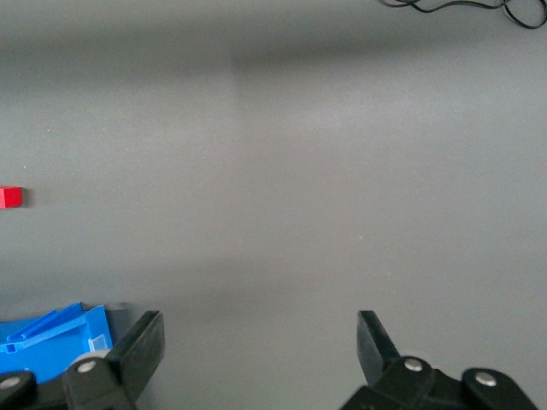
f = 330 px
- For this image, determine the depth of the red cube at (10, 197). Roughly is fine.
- The red cube at (10, 197) sits about 60 cm away.
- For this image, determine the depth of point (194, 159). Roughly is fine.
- Point (194, 159) sits about 60 cm away.
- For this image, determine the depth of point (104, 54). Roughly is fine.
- Point (104, 54) sits about 58 cm away.
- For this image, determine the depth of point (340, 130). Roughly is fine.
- Point (340, 130) sits about 58 cm away.
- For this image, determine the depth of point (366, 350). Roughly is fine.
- Point (366, 350) sits about 13 cm away.
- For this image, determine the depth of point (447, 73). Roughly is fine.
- Point (447, 73) sits about 55 cm away.
